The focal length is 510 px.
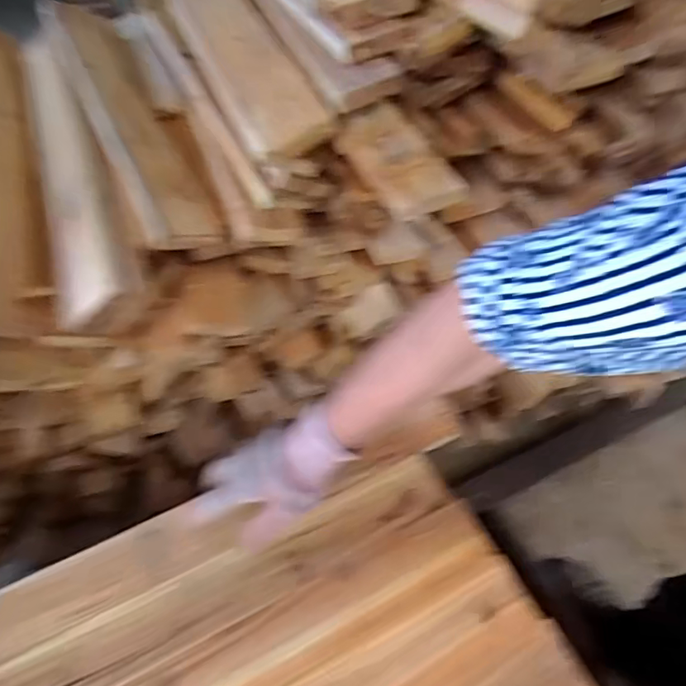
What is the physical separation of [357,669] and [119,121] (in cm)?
59.3

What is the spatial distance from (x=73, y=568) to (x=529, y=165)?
652 mm

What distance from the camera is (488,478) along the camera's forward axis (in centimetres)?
113.9

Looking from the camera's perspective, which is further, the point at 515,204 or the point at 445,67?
the point at 515,204

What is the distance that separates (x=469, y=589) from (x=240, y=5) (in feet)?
2.324

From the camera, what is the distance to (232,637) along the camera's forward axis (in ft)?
1.528

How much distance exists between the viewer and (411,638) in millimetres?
468

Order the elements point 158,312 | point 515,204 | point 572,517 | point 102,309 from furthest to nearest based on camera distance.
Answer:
point 572,517
point 515,204
point 158,312
point 102,309

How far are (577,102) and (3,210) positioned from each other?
25.05 inches

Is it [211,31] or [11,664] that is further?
[211,31]

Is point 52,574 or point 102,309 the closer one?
point 102,309

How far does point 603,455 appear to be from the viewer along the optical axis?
1.266m

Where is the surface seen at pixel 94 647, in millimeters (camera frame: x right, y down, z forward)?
(-220, 269, 458)

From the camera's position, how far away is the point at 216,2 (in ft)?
2.066

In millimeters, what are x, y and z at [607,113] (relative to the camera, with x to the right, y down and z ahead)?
(320, -278, 614)

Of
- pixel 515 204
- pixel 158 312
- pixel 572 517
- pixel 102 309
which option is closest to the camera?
pixel 102 309

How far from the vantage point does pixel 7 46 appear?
66.5cm

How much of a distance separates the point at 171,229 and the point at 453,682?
1.557ft

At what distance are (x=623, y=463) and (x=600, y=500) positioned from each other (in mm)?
117

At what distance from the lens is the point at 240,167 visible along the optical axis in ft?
1.718

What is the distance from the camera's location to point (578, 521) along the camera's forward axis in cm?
120.0

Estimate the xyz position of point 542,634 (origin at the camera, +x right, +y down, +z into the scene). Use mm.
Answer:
(179, 261, 473)

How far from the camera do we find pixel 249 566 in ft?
1.633
